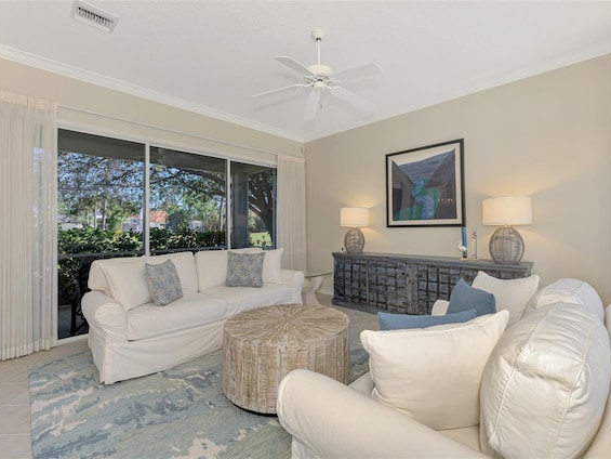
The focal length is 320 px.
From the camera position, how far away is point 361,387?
54.1 inches

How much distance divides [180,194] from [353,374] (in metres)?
3.22

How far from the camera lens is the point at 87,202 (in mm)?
3637

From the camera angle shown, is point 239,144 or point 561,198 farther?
point 239,144

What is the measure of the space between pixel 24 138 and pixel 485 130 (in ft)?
15.5

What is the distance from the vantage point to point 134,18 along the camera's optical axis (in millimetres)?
2614

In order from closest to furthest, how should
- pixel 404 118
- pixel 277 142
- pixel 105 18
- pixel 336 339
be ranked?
pixel 336 339, pixel 105 18, pixel 404 118, pixel 277 142

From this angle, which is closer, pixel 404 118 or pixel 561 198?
pixel 561 198

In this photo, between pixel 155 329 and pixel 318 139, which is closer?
pixel 155 329

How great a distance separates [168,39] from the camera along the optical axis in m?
2.87

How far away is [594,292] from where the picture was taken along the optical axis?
1.54 meters

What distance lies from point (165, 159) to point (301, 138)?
2.37 meters

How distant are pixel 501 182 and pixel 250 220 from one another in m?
3.51

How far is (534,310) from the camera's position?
1.22 m

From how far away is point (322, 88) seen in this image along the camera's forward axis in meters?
2.70

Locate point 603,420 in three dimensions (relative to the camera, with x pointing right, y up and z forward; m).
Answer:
(0.72, -0.46, 0.74)

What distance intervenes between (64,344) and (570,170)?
533 centimetres

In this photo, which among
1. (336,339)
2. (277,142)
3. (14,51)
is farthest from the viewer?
(277,142)

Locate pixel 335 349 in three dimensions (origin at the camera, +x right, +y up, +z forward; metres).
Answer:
(0.20, -0.77, 2.07)

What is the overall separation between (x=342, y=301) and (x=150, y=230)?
268 cm

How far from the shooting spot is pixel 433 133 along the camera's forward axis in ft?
13.3

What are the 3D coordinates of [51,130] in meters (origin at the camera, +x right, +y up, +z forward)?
(-2.49, 0.97, 3.31)

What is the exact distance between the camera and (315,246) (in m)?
5.65
